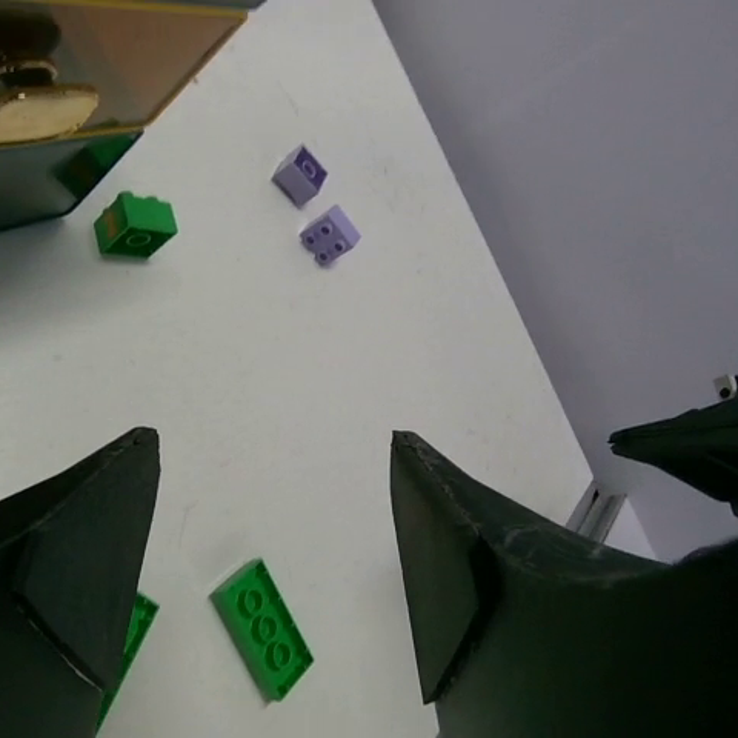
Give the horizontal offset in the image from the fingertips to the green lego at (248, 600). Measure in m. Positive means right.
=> -0.018
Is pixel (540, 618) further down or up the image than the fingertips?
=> down
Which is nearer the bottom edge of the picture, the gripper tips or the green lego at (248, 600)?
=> the green lego at (248, 600)
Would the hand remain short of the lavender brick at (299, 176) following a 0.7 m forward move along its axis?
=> nope
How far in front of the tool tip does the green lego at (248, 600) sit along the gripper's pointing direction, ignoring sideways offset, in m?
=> 0.027
